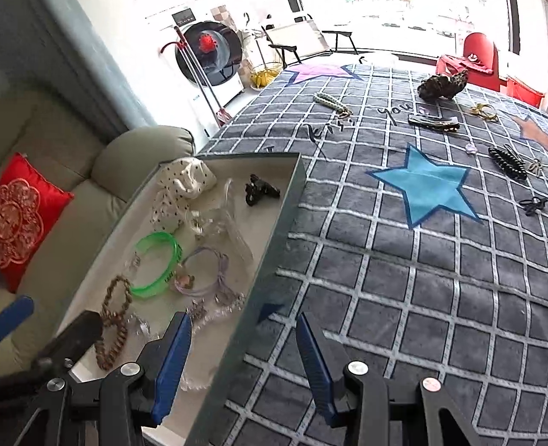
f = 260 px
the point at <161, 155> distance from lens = 22.2 inches
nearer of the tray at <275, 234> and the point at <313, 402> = The point at <313, 402>
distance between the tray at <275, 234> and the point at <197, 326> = 4.0 inches
